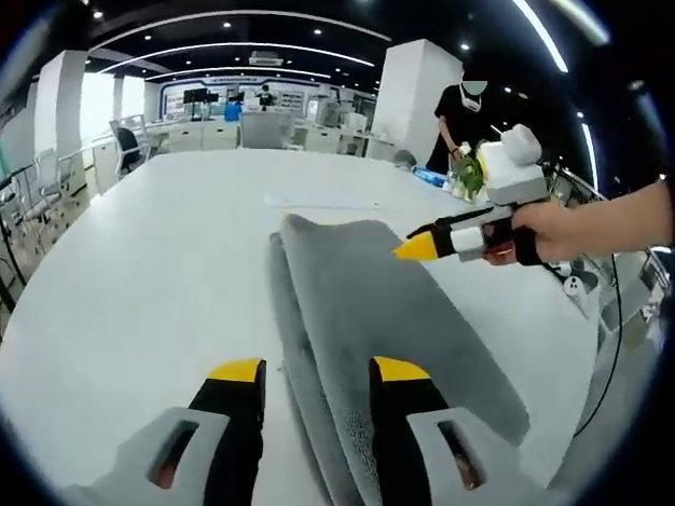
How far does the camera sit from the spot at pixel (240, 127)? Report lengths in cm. 183.7 centimetres or so.
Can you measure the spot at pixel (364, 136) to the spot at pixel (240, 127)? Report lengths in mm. Looks like 1531 millimetres.
